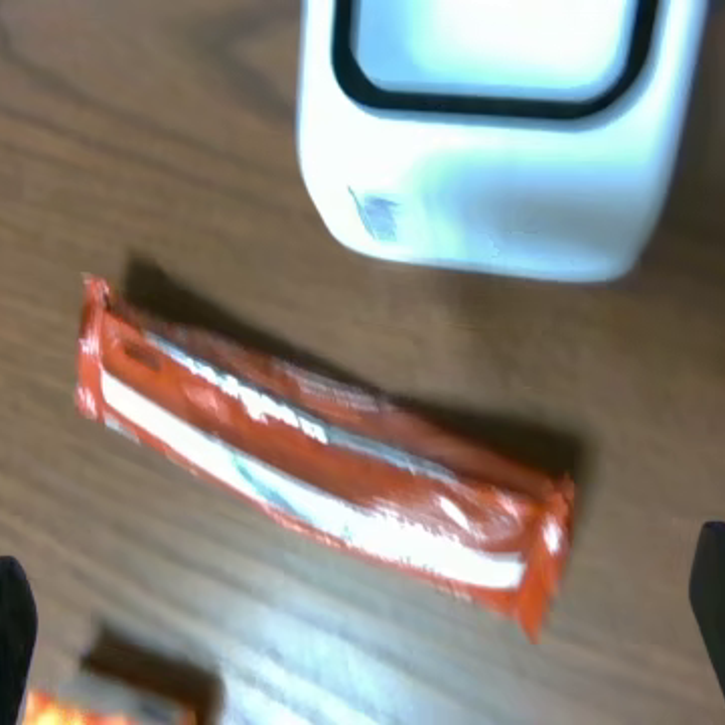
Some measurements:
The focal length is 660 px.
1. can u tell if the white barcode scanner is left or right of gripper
right
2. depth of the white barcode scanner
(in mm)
142
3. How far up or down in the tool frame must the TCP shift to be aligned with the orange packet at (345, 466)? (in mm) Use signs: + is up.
-37
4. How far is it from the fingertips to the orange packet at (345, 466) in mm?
98
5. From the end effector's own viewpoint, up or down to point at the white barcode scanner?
up
